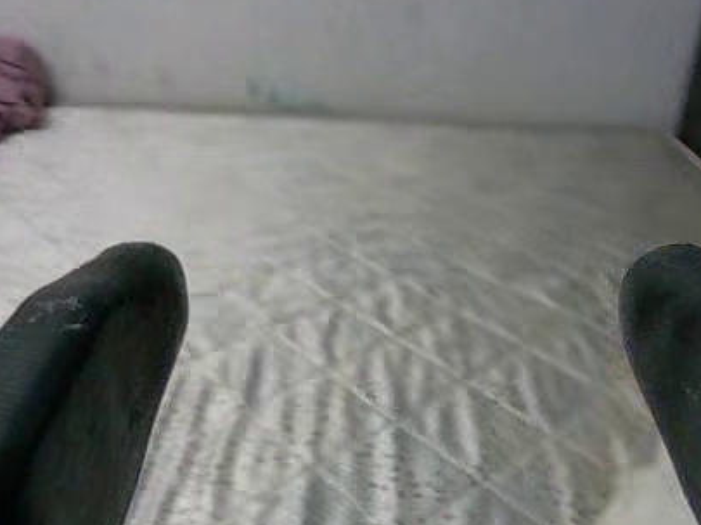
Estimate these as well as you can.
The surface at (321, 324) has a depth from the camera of 75.8 centimetres.
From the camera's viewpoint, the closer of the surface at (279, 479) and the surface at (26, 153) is the surface at (279, 479).
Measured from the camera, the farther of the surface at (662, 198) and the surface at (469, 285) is the surface at (662, 198).
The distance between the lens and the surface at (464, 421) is 63.5 centimetres.
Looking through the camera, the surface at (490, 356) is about 72.0 centimetres away.
